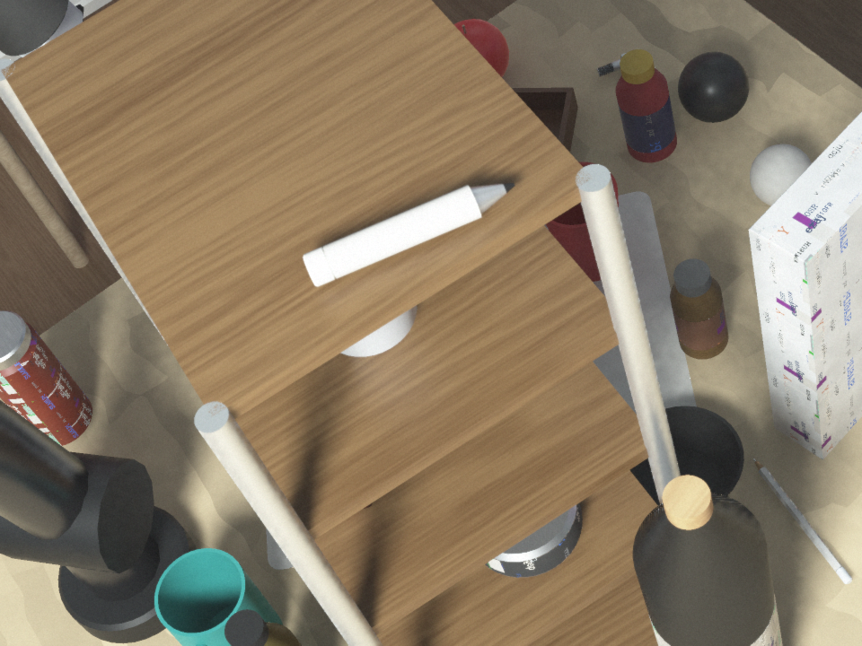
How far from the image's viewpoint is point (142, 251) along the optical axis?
90.6cm

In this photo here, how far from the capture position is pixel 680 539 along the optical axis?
1.058 m

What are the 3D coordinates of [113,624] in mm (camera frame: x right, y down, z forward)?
(-266, 253, 1406)

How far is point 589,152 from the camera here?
1609 millimetres

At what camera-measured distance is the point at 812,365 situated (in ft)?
4.129

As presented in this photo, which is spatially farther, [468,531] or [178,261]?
[468,531]

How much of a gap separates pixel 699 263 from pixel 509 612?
35.9 cm

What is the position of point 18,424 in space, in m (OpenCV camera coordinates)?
(-0.298, 0.074, 1.212)

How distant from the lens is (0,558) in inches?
59.49

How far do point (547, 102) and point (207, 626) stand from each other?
1.973ft

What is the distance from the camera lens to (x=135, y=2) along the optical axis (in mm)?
1017

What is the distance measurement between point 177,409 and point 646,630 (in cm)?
49.6

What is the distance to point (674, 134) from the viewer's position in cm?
157.6

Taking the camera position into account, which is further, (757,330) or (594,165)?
(757,330)

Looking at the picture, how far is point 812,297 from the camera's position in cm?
118.4

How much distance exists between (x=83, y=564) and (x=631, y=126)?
0.632 meters

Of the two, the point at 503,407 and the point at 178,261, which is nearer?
the point at 178,261
